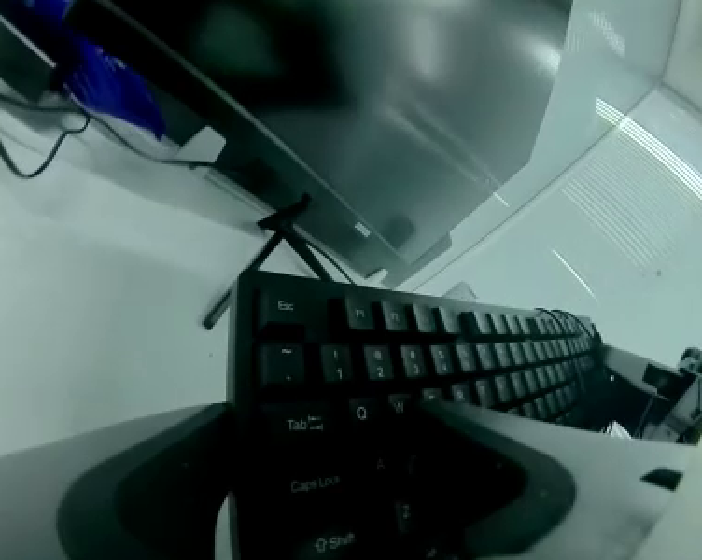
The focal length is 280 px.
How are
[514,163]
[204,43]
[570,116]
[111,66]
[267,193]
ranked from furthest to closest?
[570,116], [514,163], [267,193], [111,66], [204,43]

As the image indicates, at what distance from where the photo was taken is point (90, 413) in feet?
0.30

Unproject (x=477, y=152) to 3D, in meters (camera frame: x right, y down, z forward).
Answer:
(0.174, -0.172, 0.350)

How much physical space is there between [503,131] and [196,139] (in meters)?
0.40

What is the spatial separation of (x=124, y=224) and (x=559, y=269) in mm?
1159

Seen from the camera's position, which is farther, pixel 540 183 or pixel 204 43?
pixel 540 183

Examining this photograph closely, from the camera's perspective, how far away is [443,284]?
1074mm

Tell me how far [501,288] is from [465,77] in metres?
0.90

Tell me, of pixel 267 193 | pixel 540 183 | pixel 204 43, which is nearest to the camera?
pixel 204 43

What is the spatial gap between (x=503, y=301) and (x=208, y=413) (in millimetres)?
1054

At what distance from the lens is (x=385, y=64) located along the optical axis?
160 mm

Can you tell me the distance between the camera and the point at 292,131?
0.539ft

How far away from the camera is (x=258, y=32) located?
10.3 centimetres

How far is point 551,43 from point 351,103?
11.17 inches

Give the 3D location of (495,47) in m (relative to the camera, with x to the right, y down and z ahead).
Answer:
(0.135, -0.208, 0.197)

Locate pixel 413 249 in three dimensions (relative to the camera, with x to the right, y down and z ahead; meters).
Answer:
(0.118, -0.058, 0.526)

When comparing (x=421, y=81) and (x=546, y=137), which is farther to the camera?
(x=546, y=137)

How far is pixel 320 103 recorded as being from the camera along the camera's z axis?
0.16 m

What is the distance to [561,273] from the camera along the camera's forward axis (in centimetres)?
88.5

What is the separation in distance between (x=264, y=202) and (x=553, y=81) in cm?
46.7

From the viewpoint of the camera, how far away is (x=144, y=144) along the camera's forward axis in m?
0.23

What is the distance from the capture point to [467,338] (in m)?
0.14

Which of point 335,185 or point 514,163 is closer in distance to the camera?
point 335,185
